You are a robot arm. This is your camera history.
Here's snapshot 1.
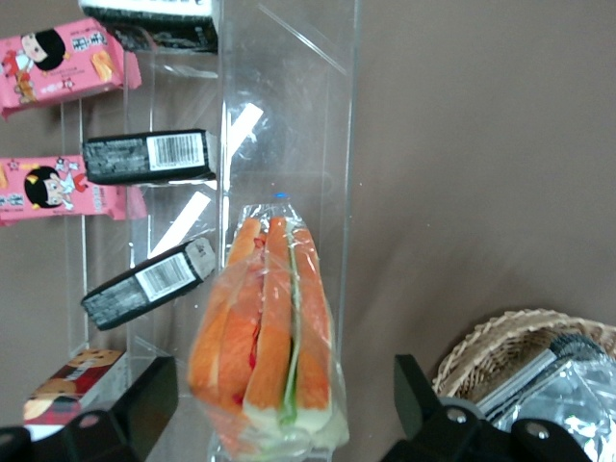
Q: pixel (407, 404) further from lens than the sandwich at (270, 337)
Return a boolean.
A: false
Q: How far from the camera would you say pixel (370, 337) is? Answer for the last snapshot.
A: 0.385 metres
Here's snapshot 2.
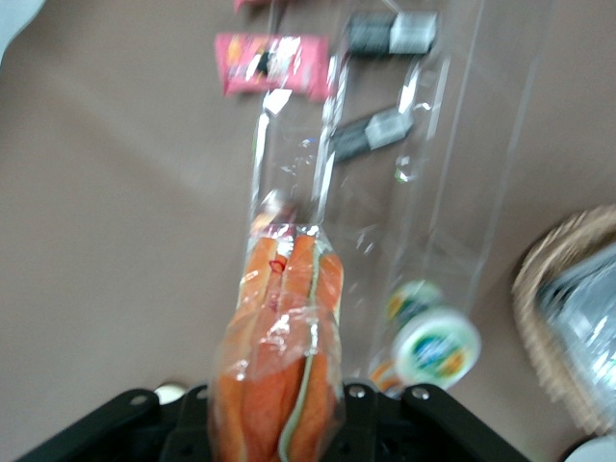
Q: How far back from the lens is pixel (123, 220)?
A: 0.499 metres
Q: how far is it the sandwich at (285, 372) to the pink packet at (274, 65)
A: 0.349 metres
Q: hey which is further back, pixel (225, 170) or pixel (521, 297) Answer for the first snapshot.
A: pixel (521, 297)
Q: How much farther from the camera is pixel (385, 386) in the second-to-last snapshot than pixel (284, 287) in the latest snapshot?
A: 0.250 metres
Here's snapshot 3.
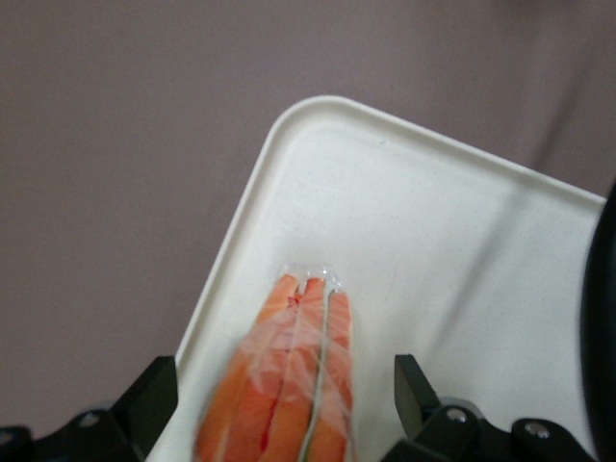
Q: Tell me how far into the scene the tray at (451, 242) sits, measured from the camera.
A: 0.201 metres
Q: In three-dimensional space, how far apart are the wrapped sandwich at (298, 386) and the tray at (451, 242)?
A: 0.113 metres
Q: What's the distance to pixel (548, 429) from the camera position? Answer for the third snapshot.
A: 0.088 metres
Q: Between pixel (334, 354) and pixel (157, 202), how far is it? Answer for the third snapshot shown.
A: 0.136 metres
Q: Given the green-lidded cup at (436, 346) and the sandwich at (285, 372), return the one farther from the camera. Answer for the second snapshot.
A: the green-lidded cup
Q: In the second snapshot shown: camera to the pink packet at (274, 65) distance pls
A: 0.383 metres
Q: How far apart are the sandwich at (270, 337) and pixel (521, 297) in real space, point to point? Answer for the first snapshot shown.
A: 0.340 metres
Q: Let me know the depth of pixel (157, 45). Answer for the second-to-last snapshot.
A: 0.443 metres
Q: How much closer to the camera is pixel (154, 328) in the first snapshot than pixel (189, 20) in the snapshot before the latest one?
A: 0.059 metres
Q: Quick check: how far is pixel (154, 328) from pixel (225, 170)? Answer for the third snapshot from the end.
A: 0.230 metres
